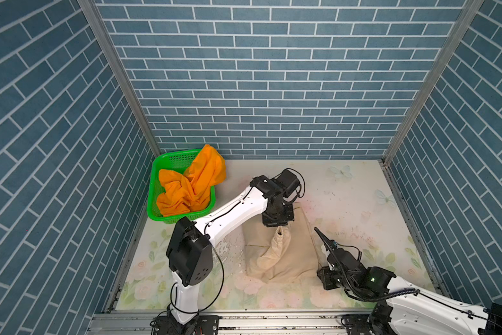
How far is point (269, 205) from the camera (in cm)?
61.5
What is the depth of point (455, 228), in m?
0.826
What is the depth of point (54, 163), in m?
0.637
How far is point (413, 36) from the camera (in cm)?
83.2
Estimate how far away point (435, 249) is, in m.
0.934
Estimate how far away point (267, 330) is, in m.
0.763
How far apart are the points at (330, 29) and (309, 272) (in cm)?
84.8
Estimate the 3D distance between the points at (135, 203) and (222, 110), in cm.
56.7
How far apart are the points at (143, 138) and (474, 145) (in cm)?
131.2
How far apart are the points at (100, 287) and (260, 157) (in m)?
0.870
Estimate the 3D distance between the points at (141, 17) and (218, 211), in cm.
73.6
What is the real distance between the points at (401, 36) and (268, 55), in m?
0.475
